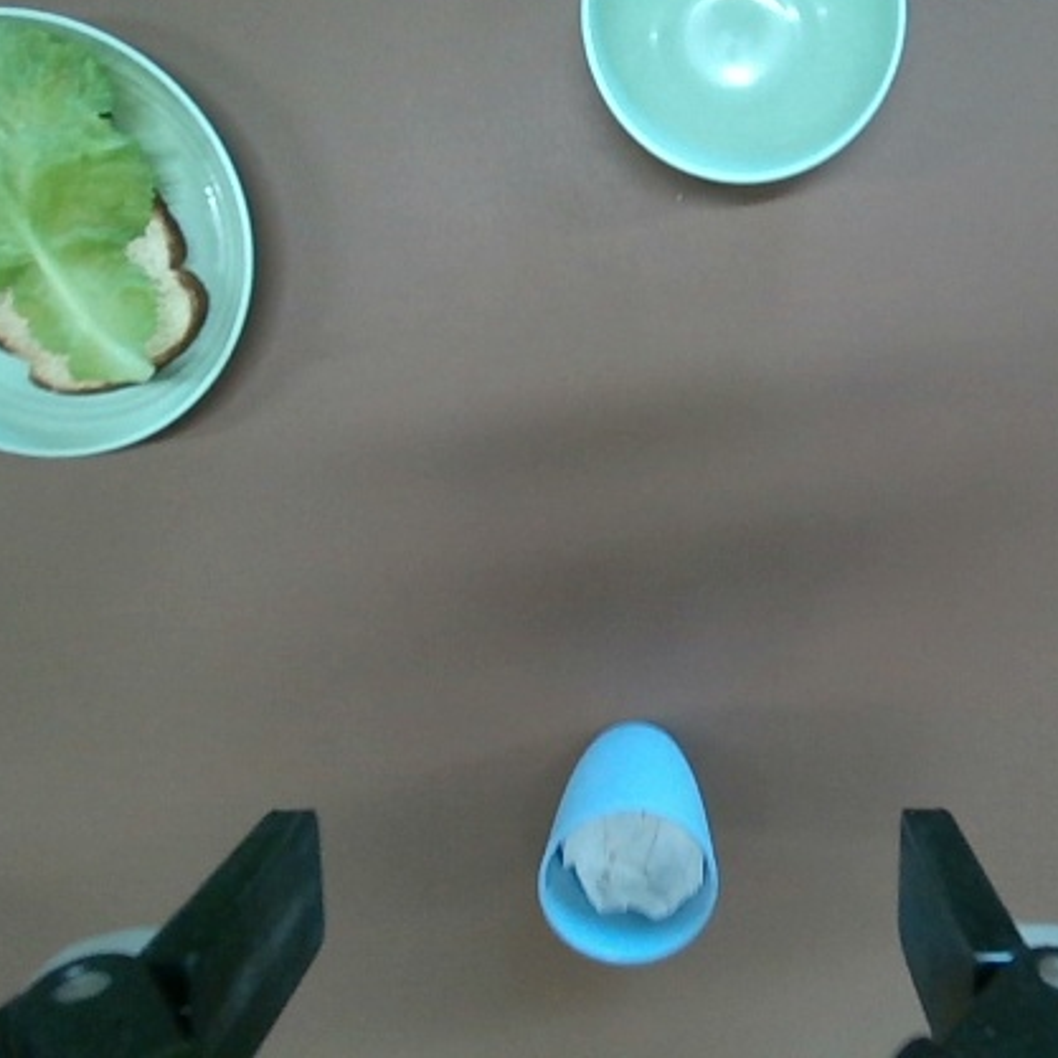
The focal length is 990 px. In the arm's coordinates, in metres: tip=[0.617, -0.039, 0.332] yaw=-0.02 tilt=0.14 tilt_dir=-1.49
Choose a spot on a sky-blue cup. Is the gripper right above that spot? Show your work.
Sky-blue cup: at (627, 843)
Going straight down, the gripper lands at: (644, 431)
Error right in the image ≈ -0.011 m
Error up in the image ≈ -0.181 m
Image right, in the arm's axes = (cos(yaw), sin(yaw)) = (cos(-0.02), sin(-0.02)) = (1.000, -0.020)
Image up, in the arm's axes = (-sin(yaw), cos(yaw)) = (0.020, 1.000)
Move = error right · image right + error up · image up = -0.011 · (1.000, -0.020) + (-0.181) · (0.020, 1.000) = (-0.015, -0.181) m
Goal = tip + move = (0.617, -0.039) + (-0.015, -0.181) = (0.602, -0.220) m
Length of the move = √((-0.015)² + (-0.181)²) = 0.182 m
Lined up (within 0.02 m)? 0.182 ≥ 0.02, so no
